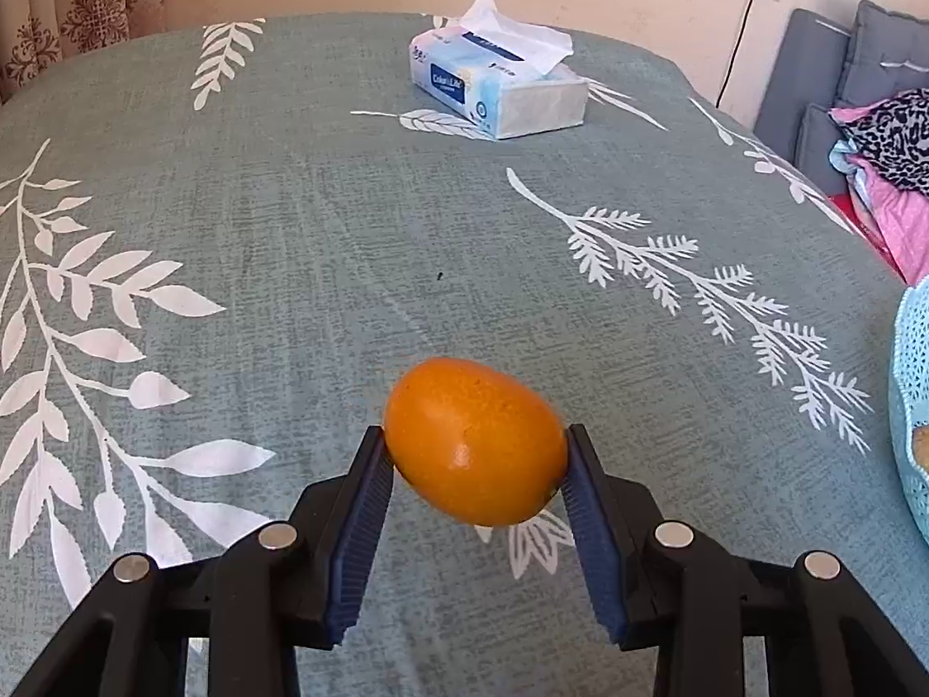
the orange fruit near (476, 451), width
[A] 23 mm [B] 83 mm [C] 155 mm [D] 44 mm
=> [D]
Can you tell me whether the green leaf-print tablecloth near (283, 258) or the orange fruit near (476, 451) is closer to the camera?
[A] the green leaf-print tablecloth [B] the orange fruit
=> [B]
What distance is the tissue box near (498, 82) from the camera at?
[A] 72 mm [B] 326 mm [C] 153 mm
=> [B]
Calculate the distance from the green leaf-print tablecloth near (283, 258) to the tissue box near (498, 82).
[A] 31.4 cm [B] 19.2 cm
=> [B]
